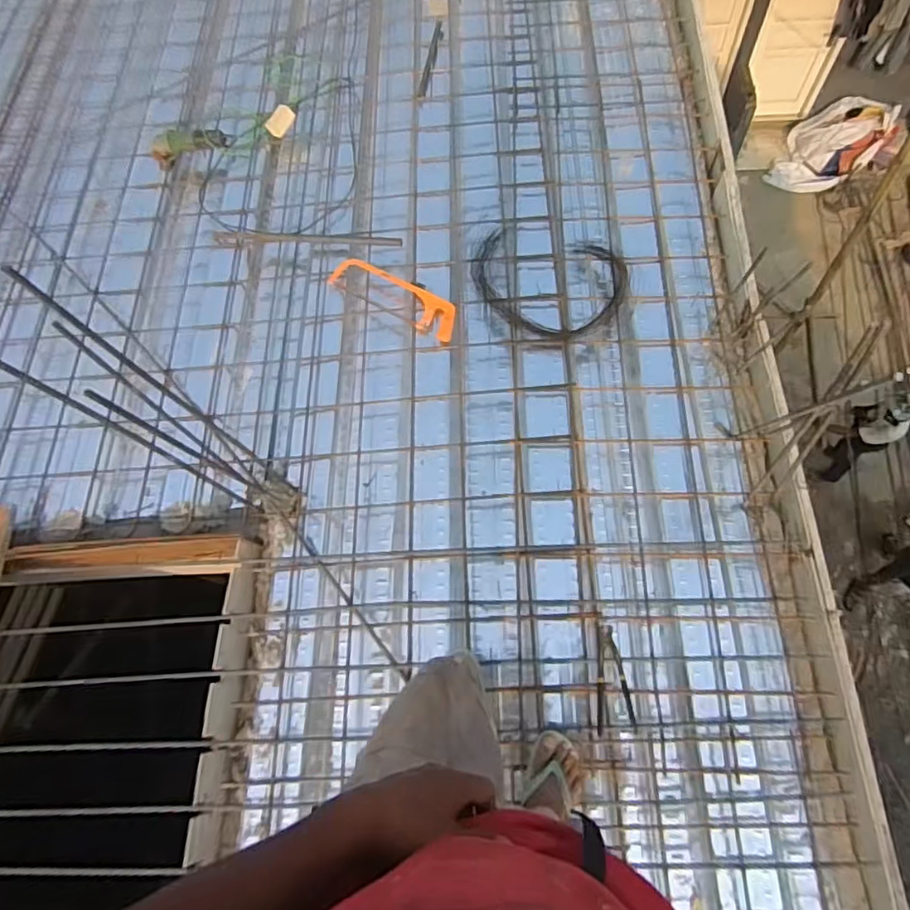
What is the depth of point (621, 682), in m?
1.359
